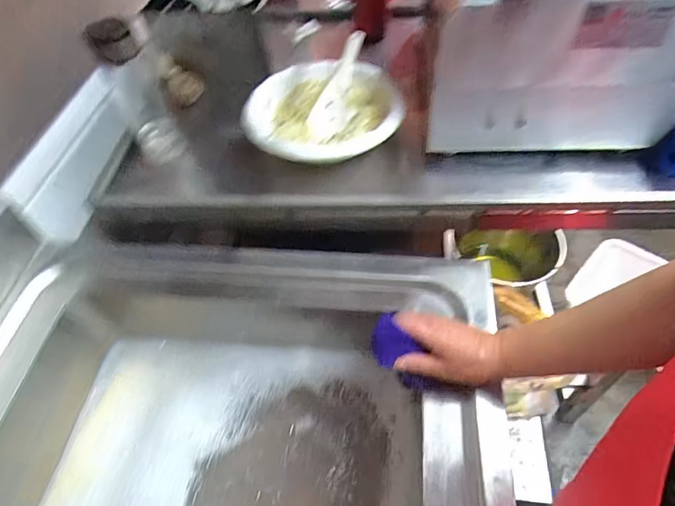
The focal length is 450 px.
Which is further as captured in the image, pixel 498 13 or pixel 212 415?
pixel 212 415

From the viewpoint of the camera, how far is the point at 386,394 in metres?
0.663

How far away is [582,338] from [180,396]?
0.559 meters

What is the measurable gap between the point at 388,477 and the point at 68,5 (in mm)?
1081

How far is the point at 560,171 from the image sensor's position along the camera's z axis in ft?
2.189

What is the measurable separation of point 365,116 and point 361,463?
0.504 metres

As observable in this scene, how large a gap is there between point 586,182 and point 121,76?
68.3 cm

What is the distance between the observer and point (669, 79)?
56.9cm

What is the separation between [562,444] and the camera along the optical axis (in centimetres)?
120.9

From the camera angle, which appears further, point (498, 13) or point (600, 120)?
point (600, 120)

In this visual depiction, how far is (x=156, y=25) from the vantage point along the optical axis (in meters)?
0.783

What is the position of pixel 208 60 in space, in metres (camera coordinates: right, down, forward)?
(-0.233, -0.346, 0.814)

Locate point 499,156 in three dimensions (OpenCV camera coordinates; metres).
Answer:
(0.239, -0.143, 0.666)

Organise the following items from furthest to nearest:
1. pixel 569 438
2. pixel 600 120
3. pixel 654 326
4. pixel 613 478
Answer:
pixel 569 438
pixel 600 120
pixel 654 326
pixel 613 478

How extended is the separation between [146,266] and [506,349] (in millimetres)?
504

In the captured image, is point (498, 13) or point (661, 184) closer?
point (498, 13)

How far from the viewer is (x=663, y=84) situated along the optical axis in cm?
57.4

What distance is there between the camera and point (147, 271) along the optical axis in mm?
665

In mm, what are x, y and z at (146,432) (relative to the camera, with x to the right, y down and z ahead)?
(-285, 269, 677)

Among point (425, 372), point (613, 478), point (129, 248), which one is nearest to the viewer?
point (613, 478)

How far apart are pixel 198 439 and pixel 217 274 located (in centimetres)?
24.6

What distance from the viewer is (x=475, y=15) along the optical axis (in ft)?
1.712

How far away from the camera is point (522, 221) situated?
2.056ft
